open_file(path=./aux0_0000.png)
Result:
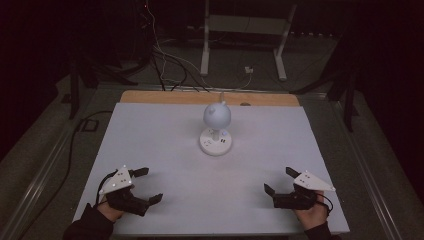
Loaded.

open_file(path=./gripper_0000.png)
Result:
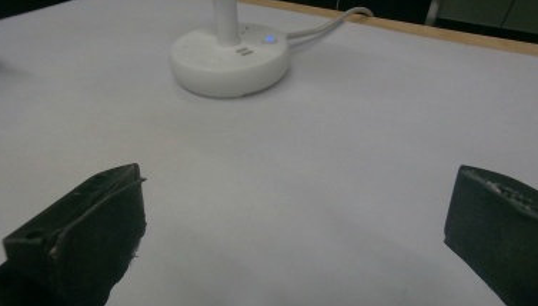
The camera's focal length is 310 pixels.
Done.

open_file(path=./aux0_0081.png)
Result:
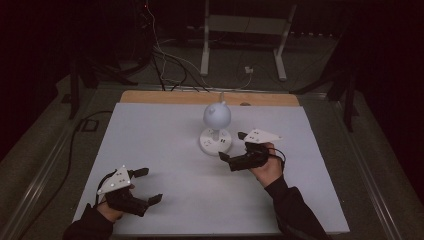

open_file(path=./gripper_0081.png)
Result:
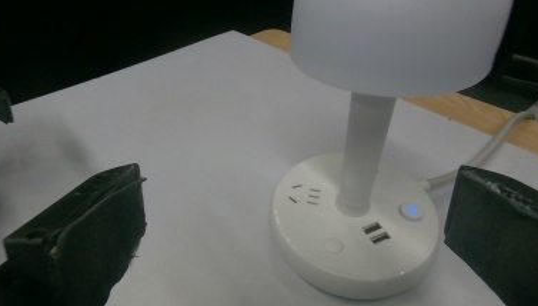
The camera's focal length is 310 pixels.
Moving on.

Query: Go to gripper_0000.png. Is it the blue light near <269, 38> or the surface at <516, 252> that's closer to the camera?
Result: the surface at <516, 252>
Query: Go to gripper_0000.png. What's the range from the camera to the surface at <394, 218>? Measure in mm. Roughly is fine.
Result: 179 mm
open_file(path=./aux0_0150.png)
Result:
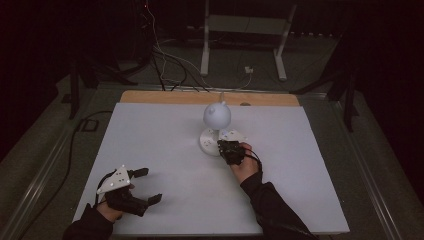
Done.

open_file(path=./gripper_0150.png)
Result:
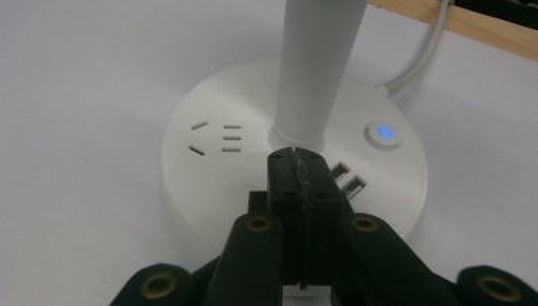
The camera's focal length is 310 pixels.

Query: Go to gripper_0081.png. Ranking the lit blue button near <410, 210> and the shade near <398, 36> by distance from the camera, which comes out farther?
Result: the lit blue button
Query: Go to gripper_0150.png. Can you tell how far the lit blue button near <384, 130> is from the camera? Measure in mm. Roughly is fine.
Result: 139 mm
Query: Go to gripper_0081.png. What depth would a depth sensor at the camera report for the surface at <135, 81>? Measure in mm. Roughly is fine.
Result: 438 mm
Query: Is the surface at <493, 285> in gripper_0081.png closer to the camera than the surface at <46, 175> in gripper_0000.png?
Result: yep
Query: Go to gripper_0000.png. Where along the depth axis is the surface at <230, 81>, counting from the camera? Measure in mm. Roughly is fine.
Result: 266 mm
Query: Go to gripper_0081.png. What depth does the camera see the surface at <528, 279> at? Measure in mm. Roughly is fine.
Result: 66 mm
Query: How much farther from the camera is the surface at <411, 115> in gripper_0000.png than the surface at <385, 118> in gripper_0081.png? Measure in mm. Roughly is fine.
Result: 91 mm
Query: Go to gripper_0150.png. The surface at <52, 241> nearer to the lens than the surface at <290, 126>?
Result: nope
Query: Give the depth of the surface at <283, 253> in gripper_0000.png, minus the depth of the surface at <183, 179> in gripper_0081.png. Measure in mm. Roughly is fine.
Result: -125 mm
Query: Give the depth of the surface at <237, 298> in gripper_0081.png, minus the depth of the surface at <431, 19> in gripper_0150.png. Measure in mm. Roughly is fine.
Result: -103 mm
